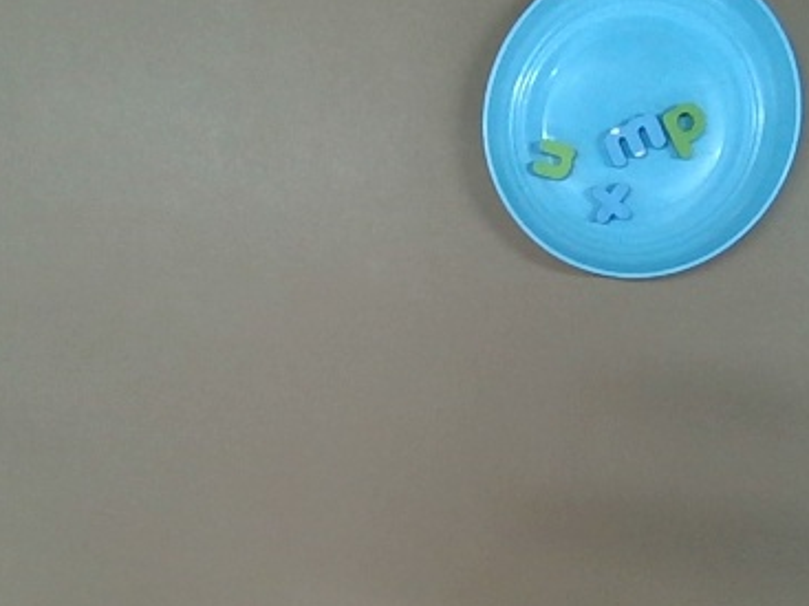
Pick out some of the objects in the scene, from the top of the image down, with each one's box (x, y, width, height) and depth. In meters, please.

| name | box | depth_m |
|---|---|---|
| green letter p | [661, 104, 44, 55] | 0.558 |
| blue letter x | [591, 183, 42, 42] | 0.570 |

